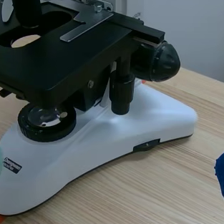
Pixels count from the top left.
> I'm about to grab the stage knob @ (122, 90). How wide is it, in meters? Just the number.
0.025
